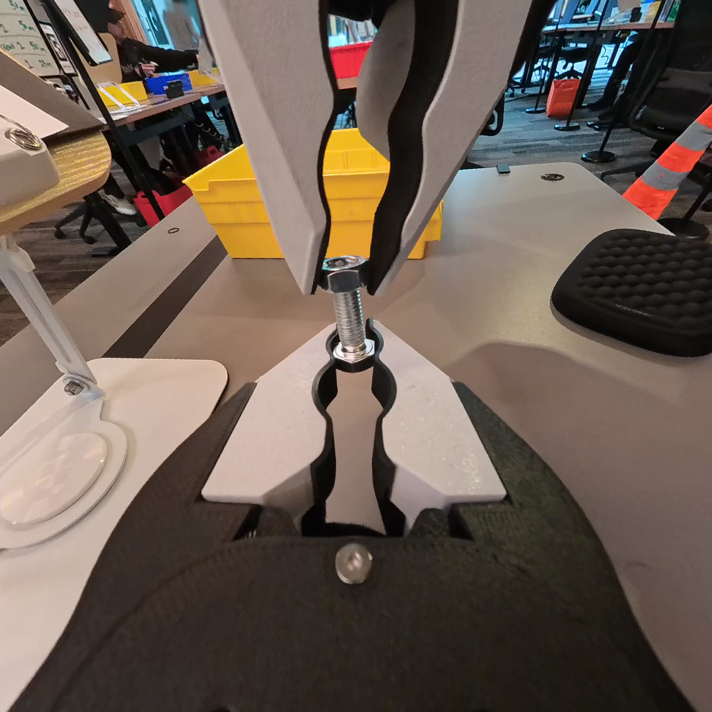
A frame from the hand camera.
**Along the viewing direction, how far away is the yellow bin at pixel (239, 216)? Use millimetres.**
It's about 360 millimetres away.

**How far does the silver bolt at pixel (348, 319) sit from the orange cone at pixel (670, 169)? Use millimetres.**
That's roughly 1519 millimetres.

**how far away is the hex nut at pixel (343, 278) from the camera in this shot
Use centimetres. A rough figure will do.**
It's roughly 9 centimetres from the lens.

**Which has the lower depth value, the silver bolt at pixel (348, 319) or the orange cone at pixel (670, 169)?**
The silver bolt is closer.

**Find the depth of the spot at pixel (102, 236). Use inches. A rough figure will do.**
The spot at pixel (102, 236) sits about 94 inches away.

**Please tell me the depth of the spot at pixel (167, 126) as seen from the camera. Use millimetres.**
I'd say 2025 millimetres.

